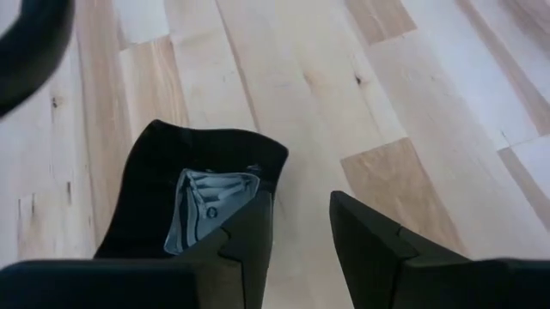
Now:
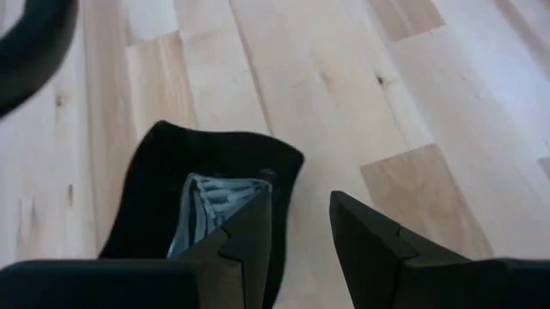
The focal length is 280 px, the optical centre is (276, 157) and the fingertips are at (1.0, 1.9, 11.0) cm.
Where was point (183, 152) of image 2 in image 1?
[176, 149]
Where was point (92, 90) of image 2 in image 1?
[87, 92]
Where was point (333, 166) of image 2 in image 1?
[316, 159]
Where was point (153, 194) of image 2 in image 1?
[149, 189]
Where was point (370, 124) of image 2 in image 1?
[349, 120]
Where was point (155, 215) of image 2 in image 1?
[151, 208]
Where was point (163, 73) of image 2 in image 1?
[156, 75]
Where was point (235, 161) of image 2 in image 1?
[225, 156]
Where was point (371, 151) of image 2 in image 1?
[350, 145]
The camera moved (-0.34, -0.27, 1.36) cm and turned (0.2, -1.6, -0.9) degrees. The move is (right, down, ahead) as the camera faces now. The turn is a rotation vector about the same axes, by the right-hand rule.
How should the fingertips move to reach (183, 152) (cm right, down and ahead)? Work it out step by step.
Match in image 1: (176, 149)
Lens distortion: small
Without the rotation = (176, 149) rotated by (-0.2, 1.6, 0.9) degrees = (185, 149)
Disparity in y = 149 − 152 = -3 px, too small to triangulate
Depth ≈ 16.7 cm
Right of the camera = (x − centre x) × depth ÷ focal length = (183 − 276) × 16.7 ÷ 280 = -5.5 cm
Down from the camera = (y − centre y) × depth ÷ focal length = (152 − 157) × 16.7 ÷ 280 = -0.3 cm
Offset = (right, down, depth) − fingertips = (-5.5, -0.3, 16.7) − (1.0, 1.9, 11.0) = (-6.5, -2.2, 5.7) cm
Is that point where the fingertips would close? no
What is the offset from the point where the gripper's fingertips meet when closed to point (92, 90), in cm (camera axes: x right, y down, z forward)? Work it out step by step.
Match in image 1: (87, 92)
Lens distortion: small
Without the rotation = (87, 92) rotated by (-0.2, 1.6, 0.9) degrees = (99, 91)
Disparity in x = 99 − 92 = 7 px, too small to triangulate
Depth ≈ 20.6 cm
Right of the camera ≈ -13.8 cm
Down from the camera ≈ -5.0 cm
Offset = (right, down, depth) − fingertips = (-13.8, -5.0, 20.6) − (1.0, 1.9, 11.0) = (-14.8, -6.9, 9.6) cm
Is that point where the fingertips would close? no
